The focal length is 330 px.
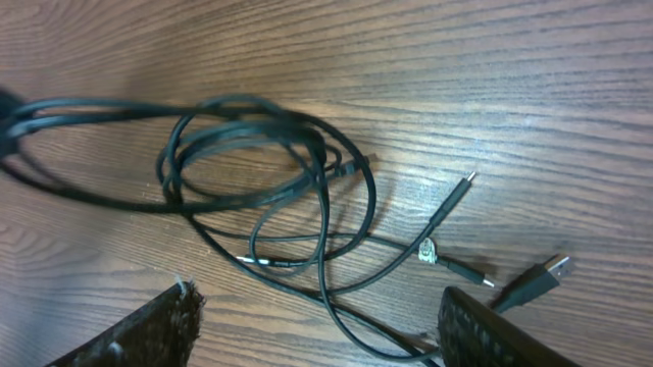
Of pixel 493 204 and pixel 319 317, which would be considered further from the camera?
pixel 319 317

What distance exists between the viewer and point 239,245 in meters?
0.28

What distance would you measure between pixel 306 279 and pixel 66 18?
0.43 m

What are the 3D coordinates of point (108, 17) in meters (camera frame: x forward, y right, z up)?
(0.363, -0.238, 0.182)

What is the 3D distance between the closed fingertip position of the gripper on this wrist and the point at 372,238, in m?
0.14

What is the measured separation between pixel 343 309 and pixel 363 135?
12.6 centimetres

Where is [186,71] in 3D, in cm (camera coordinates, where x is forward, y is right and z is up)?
(31.1, -13.0, 10.4)

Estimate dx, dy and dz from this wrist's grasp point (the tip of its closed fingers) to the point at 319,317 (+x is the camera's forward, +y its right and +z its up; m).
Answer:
(0.149, -0.003, -0.066)

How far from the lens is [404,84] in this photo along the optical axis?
0.749ft

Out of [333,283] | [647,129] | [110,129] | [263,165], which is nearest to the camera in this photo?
[647,129]

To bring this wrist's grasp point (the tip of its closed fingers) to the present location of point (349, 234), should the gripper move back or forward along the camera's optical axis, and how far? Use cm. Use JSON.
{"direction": "forward", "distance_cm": 14.3}

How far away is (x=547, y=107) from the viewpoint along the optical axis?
0.636 ft

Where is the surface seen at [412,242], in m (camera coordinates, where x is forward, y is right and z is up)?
(0.221, 0.059, -0.040)

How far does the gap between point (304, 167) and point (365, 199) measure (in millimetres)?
52

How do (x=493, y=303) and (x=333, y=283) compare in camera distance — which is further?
(x=333, y=283)

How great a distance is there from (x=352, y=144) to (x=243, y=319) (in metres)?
0.17

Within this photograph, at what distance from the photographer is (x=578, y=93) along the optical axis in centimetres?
18.8

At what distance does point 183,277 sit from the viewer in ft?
0.98

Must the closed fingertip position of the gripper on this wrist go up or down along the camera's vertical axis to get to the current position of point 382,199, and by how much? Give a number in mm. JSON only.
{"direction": "up", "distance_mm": 23}

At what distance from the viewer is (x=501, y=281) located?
198 millimetres

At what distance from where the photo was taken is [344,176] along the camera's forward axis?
0.24m

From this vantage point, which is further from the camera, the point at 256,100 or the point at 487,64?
the point at 256,100

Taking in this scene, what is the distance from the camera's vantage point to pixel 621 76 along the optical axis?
0.593ft

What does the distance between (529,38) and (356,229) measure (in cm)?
16.3

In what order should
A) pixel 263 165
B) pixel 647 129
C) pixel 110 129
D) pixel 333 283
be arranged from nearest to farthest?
pixel 647 129, pixel 333 283, pixel 263 165, pixel 110 129

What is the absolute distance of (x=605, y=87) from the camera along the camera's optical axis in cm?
18.3
